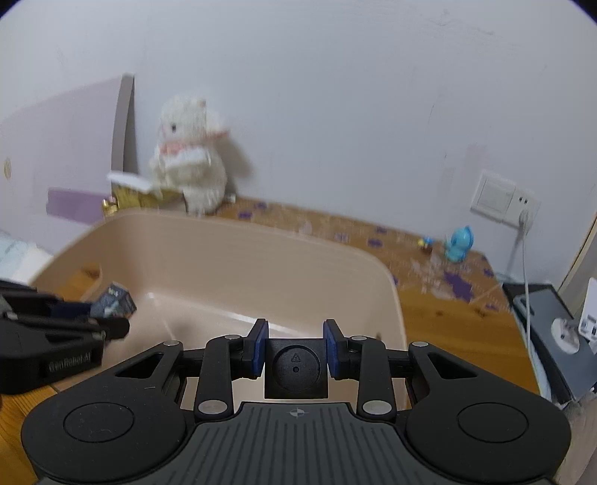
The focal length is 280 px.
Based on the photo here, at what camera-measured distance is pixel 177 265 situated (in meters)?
0.303

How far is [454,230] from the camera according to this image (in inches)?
21.15

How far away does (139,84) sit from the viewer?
48.8cm

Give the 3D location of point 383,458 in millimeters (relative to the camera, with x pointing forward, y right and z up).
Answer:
(41, 16, -37)

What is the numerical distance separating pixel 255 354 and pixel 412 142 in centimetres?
50.7

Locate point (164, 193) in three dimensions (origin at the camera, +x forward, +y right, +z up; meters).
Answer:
(0.426, -0.226, 0.116)

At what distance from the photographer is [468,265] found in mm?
490

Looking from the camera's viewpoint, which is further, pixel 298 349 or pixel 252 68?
pixel 252 68

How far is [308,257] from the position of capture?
0.868 ft

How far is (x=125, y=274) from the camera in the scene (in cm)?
29.5

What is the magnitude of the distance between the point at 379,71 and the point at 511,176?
0.344m

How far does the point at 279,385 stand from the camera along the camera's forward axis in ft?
0.362

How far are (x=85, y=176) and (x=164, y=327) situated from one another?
1.830 ft

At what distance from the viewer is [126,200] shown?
422mm

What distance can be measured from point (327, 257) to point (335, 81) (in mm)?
372

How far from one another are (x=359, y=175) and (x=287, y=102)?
202mm

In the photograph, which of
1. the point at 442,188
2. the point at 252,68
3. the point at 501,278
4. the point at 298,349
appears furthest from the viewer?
the point at 501,278

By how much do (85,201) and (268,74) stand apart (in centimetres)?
56.6

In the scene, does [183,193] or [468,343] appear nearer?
[468,343]

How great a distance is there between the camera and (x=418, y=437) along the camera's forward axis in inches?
1.77

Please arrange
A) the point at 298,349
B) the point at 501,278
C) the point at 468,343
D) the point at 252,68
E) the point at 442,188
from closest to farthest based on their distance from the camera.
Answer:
the point at 298,349 → the point at 468,343 → the point at 252,68 → the point at 442,188 → the point at 501,278

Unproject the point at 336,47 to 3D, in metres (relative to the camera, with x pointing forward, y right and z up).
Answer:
(0.394, 0.070, 0.387)

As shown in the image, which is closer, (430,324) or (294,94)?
(430,324)
